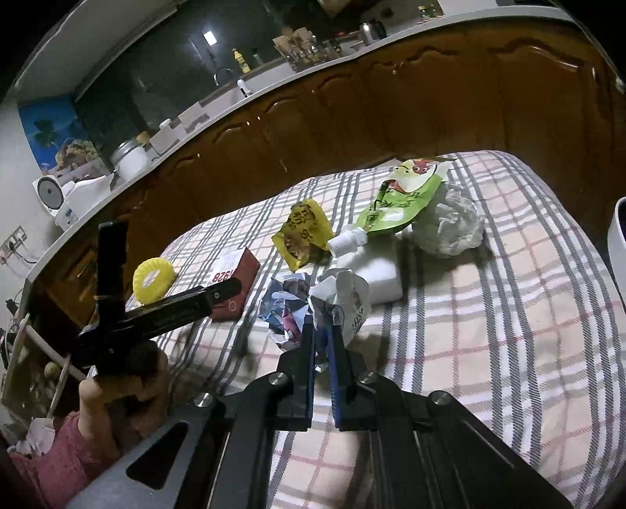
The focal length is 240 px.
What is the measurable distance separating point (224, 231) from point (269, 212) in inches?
4.26

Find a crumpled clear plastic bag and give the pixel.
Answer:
[454,223]

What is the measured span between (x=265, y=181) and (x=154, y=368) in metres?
1.375

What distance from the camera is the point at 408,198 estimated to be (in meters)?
0.169

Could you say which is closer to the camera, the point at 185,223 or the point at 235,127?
the point at 235,127

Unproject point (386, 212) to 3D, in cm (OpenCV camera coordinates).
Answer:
(5.2, -4.1, 17.0)

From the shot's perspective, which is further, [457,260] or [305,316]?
[457,260]

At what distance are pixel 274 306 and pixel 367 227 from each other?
9.0 cm

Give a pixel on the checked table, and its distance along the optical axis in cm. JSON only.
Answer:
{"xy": [509, 313], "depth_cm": 12.5}

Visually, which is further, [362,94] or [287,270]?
[362,94]

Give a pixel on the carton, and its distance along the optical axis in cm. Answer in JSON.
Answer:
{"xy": [246, 275], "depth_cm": 27.5}

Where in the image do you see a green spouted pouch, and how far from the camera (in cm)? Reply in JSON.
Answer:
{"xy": [403, 200], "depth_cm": 17.3}

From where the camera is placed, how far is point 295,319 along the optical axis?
13.6cm

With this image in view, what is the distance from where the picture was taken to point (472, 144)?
2.272 ft

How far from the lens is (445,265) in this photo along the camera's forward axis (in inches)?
7.05

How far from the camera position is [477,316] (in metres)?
0.138

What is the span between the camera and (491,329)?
126mm

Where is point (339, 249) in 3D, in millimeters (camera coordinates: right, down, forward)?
(18, -14, 177)

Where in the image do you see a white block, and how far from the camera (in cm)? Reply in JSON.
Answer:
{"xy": [376, 274], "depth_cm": 17.2}

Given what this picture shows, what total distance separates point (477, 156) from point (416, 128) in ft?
3.165

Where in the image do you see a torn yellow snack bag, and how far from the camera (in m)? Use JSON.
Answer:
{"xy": [303, 231], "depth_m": 0.244}

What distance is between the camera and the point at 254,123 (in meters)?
1.153

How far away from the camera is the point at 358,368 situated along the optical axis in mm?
88
